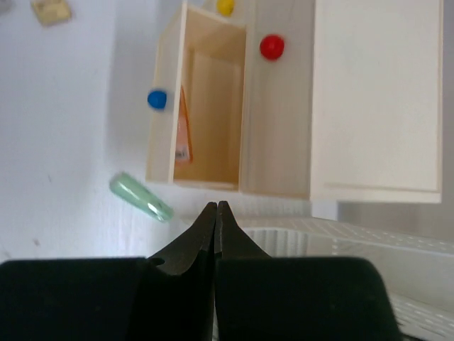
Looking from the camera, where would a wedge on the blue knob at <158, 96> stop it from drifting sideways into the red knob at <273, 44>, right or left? Right.
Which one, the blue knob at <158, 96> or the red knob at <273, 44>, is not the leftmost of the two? The red knob.
